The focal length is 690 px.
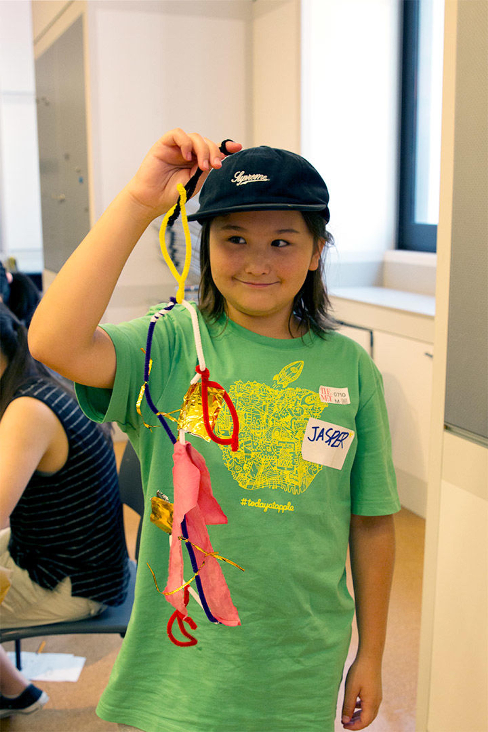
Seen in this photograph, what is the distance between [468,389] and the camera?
4.31ft

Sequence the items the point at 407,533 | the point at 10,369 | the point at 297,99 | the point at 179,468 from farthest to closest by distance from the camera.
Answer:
the point at 297,99, the point at 407,533, the point at 10,369, the point at 179,468

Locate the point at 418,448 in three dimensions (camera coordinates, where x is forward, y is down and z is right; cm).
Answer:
(296, 35, 75)

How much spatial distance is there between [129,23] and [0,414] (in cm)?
300

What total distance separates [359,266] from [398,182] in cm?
51

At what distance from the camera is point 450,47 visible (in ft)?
4.13

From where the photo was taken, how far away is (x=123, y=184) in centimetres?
396

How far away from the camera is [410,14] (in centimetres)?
357

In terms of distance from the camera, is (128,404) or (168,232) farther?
(168,232)

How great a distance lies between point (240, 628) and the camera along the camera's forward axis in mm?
916

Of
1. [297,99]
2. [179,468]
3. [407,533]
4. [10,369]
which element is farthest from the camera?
[297,99]

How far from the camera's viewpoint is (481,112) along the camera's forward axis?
121 cm

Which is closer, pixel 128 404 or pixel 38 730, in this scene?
pixel 128 404

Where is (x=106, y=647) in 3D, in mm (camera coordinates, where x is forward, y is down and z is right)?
(2150, 877, -429)

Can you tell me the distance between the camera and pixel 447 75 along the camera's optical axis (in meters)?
1.28

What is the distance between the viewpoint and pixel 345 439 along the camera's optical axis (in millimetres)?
965

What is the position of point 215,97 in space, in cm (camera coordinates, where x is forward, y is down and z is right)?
(400, -156, -17)

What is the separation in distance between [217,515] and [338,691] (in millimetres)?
642

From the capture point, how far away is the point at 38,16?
16.1 ft

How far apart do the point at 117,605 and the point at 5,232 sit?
6.94 meters

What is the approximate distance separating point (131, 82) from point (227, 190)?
10.9 ft

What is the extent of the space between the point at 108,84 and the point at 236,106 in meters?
0.75

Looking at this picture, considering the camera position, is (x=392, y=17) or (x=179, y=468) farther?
(x=392, y=17)
